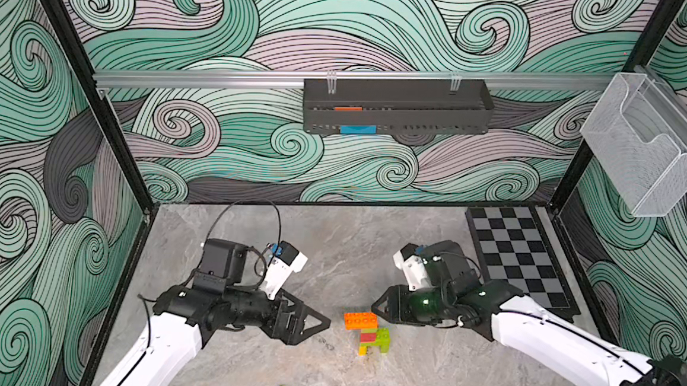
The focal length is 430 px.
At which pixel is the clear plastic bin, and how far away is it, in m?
(643, 144), 0.806 m
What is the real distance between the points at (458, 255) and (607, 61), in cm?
65.4
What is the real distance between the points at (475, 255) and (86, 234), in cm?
94.0
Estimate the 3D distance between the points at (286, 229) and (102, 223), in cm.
45.4
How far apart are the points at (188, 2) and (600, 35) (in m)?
0.855
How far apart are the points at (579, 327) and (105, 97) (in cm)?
121.6
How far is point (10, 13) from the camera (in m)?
0.754
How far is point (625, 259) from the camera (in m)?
0.998
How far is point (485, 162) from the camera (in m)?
1.178
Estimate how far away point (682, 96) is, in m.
0.838
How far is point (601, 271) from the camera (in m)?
1.081
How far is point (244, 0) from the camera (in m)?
0.861
